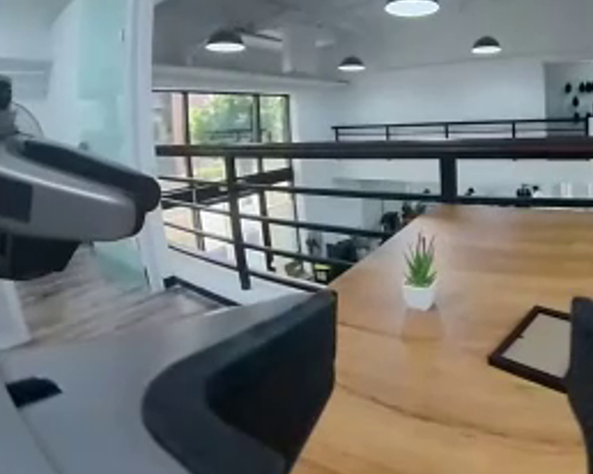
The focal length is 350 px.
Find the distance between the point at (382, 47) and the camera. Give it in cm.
562.4 cm
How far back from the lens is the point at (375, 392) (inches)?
17.1 in
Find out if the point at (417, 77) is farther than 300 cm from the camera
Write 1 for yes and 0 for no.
1
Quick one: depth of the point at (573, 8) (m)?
3.391 m
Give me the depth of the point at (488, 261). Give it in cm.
68.3 cm
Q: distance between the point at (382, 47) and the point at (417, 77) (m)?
0.872 m
